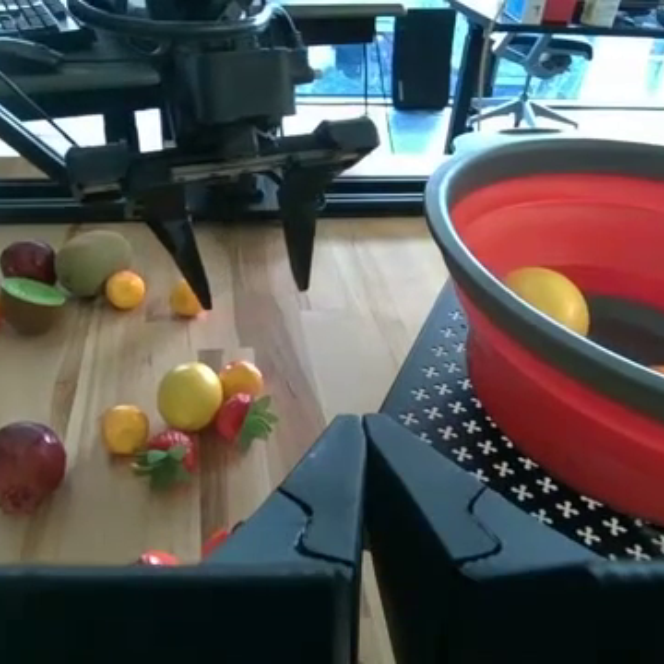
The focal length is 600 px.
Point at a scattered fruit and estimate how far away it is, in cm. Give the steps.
Position in the image: (192, 388)
Edge pixels: (189, 362), (189, 430)
Size in pixels = 430 - 362 = 68 px
Physical size ≈ 4.5 cm
Distance = focal length × physical size / size in pixels = 600 × 4.5 / 68 = 39.7 cm
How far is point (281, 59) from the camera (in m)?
0.295
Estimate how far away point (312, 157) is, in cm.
35.5
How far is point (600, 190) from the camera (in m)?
0.278
